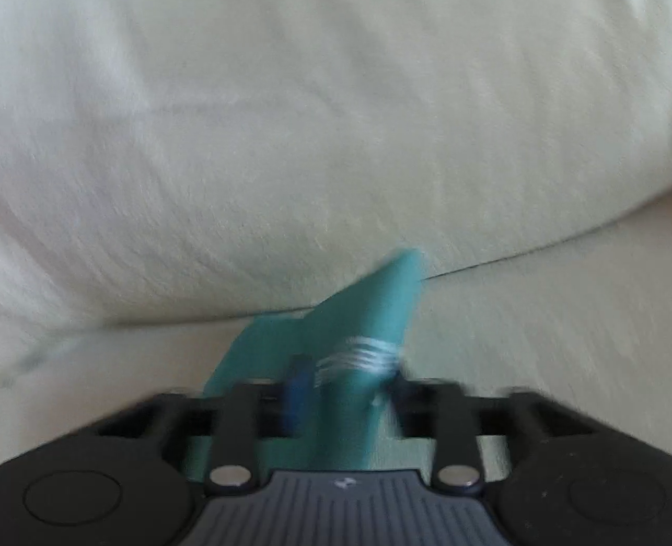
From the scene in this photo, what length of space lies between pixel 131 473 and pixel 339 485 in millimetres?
36

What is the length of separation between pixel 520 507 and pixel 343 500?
2.7 cm

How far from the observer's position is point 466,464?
2.34 inches

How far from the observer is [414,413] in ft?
0.304

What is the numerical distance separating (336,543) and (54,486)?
4.9 cm

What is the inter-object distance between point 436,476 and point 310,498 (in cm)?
2.1

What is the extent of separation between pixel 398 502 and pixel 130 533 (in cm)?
4.1

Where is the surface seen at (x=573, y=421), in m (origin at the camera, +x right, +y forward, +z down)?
(0.051, 0.069, 0.032)

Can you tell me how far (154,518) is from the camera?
0.045 metres

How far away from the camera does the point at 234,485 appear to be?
0.055 metres

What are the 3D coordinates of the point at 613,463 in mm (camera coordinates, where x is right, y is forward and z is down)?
(48, 50, 33)

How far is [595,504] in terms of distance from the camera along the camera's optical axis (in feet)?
0.138

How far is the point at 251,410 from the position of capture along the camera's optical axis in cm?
8.2

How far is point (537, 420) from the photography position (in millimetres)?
73

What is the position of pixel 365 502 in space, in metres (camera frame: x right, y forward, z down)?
(0.004, 0.052, 0.035)

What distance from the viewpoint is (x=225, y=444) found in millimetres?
67

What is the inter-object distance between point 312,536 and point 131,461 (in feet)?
0.118

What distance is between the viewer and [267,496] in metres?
0.053
